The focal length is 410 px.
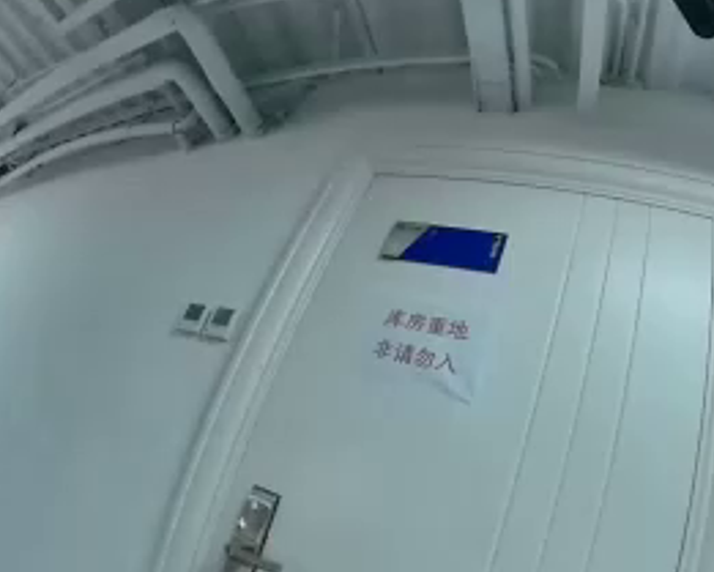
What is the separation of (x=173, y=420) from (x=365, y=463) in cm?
51.8

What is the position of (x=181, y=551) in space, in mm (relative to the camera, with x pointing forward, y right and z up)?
(761, -407, -536)

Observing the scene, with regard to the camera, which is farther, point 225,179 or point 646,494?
point 225,179

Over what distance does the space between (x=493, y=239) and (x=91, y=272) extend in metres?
1.383

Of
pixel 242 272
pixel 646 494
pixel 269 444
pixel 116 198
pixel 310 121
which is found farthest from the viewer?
pixel 116 198

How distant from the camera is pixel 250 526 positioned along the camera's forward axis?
75.0 cm

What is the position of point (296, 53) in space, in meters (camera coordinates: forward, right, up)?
(1.588, -0.245, 0.878)

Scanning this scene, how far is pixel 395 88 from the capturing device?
1439 mm

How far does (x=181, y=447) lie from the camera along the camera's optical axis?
91.7cm

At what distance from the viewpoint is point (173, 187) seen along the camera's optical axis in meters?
1.556

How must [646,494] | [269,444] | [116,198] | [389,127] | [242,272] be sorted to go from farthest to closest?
[116,198] → [389,127] → [242,272] → [269,444] → [646,494]

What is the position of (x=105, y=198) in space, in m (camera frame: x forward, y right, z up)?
(1.759, -1.062, 0.410)

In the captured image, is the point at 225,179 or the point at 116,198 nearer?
the point at 225,179

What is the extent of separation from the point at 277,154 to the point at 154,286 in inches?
22.09

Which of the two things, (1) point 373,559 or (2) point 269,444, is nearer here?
(1) point 373,559

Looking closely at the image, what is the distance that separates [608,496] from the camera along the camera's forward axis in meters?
0.552

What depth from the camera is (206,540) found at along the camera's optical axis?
767 millimetres

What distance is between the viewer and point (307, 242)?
1104 mm

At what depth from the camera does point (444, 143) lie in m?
1.183

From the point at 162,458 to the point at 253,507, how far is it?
0.297 meters

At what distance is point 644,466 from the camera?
557mm

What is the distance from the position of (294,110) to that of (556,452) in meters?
1.437

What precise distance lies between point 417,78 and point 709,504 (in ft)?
4.950
